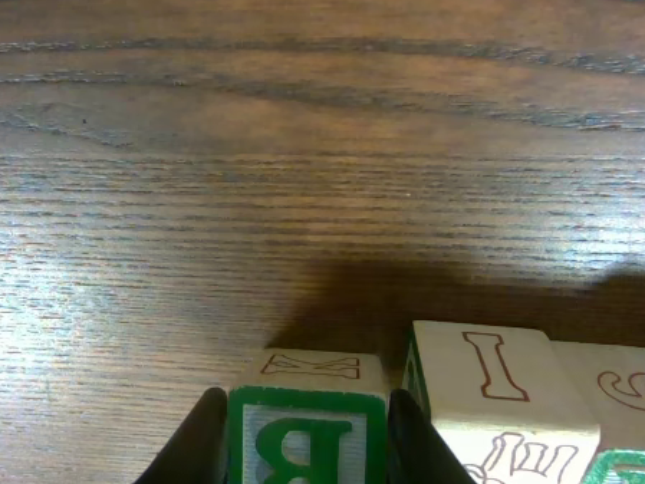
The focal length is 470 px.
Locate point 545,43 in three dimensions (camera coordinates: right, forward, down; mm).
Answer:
(39, 82, -34)

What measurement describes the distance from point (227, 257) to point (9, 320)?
0.06 m

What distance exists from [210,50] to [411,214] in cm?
5.0

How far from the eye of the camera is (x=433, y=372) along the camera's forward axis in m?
0.09

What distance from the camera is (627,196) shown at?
0.308 ft

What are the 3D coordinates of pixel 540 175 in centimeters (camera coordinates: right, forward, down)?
(4.3, 9.3, -1.3)

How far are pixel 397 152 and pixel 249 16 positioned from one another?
0.04 meters

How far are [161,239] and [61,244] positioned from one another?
0.02m

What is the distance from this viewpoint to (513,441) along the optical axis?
8.1 cm

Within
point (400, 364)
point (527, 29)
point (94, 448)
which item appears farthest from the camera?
point (94, 448)

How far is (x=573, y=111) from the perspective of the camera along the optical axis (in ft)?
0.28

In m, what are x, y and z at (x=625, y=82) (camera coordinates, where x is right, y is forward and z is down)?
(0.054, 0.084, -0.028)

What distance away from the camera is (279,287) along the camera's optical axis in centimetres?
10.7

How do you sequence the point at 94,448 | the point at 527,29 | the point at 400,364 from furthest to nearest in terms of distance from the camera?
the point at 94,448 > the point at 400,364 > the point at 527,29

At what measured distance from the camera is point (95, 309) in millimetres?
112

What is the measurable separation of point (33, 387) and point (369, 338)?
94 millimetres

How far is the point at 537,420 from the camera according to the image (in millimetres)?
81

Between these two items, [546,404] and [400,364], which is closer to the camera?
[546,404]

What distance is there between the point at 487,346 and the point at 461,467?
0.133 ft

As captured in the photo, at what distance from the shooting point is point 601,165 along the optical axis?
9.1cm

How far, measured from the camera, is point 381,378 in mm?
93

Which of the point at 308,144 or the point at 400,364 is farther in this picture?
the point at 400,364

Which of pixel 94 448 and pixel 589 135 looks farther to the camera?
pixel 94 448
